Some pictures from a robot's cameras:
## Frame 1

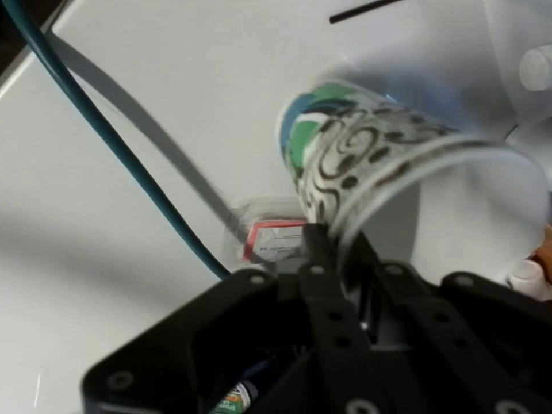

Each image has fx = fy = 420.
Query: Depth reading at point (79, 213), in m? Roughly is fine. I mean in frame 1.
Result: 0.27 meters
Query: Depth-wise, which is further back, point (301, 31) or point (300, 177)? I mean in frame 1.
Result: Point (301, 31)
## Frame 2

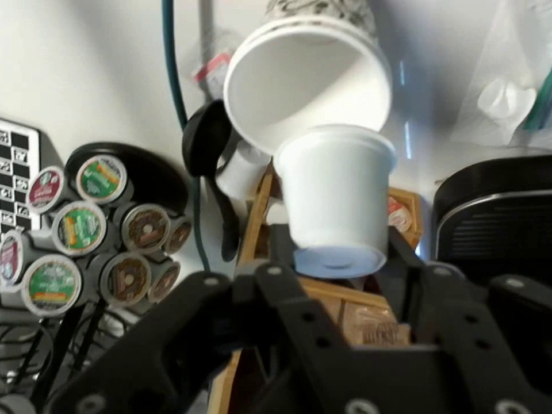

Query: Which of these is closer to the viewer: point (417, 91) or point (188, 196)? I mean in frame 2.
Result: Point (417, 91)
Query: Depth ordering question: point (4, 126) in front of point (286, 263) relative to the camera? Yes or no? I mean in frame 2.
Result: No
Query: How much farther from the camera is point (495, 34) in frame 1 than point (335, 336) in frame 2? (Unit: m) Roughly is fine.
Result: 0.18 meters
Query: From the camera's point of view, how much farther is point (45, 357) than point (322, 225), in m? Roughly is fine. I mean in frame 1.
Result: 0.19 meters
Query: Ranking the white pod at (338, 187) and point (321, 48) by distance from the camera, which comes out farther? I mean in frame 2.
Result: Point (321, 48)
